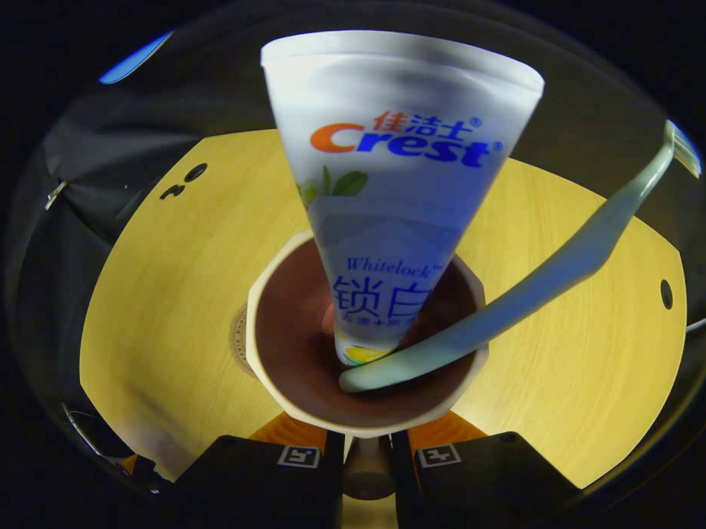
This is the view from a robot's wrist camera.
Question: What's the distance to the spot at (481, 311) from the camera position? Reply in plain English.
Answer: In camera coordinates, the spot at (481, 311) has a depth of 6.5 centimeters.

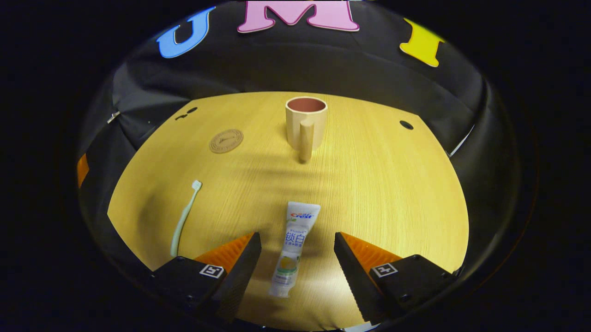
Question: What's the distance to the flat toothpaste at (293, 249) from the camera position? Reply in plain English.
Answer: In camera coordinates, the flat toothpaste at (293, 249) has a depth of 16.5 centimeters.

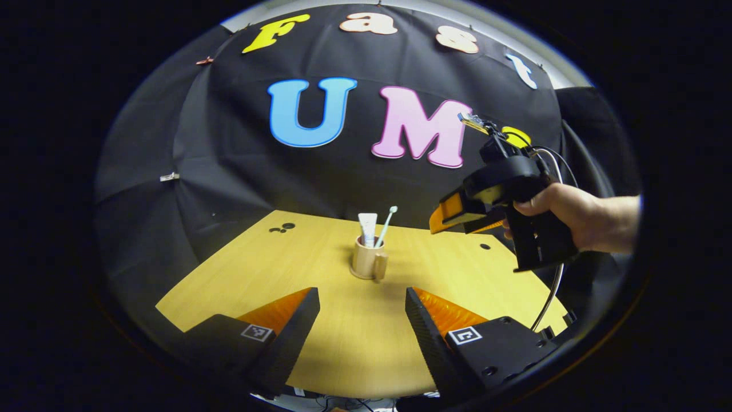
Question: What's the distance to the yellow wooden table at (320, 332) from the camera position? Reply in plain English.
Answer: In camera coordinates, the yellow wooden table at (320, 332) has a depth of 26.1 centimeters.

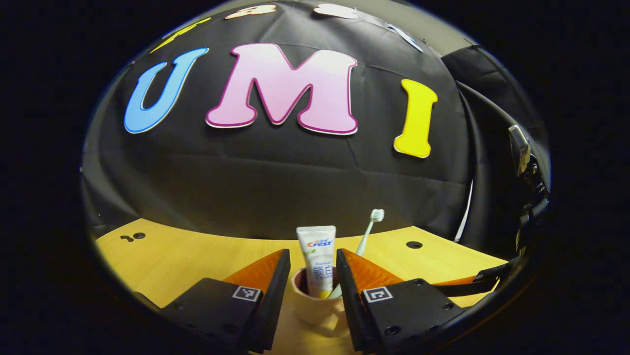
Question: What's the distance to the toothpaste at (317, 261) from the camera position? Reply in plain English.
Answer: In camera coordinates, the toothpaste at (317, 261) has a depth of 14.5 centimeters.

